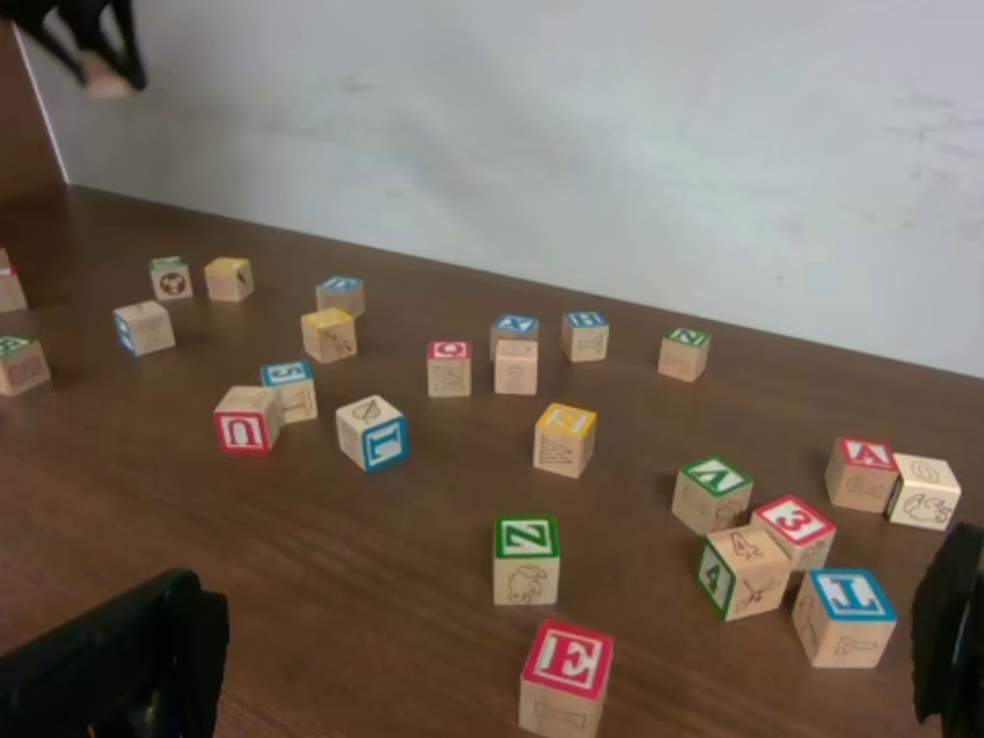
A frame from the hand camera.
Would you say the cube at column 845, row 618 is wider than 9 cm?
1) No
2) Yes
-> 1
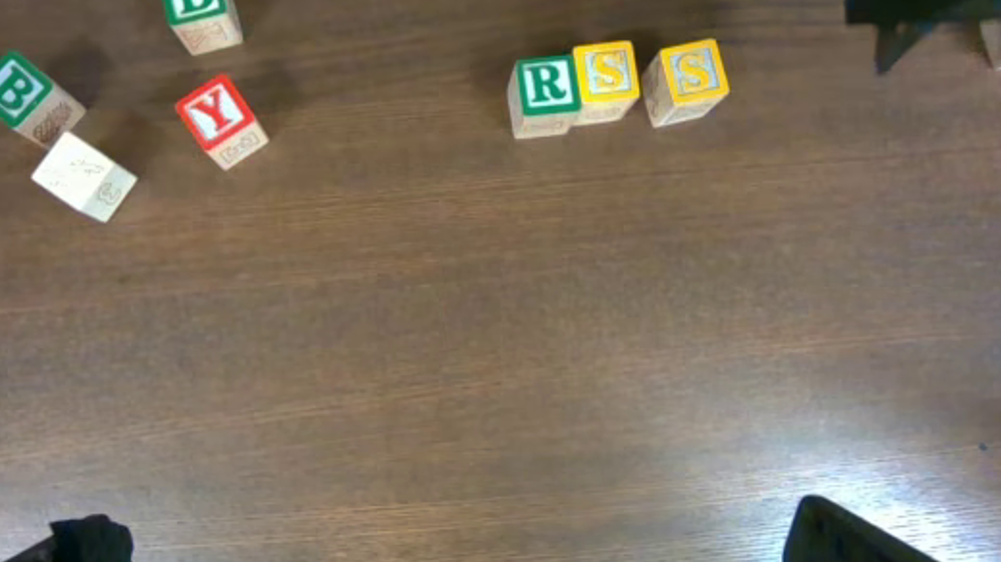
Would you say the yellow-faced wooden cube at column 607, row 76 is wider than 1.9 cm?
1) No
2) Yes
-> 2
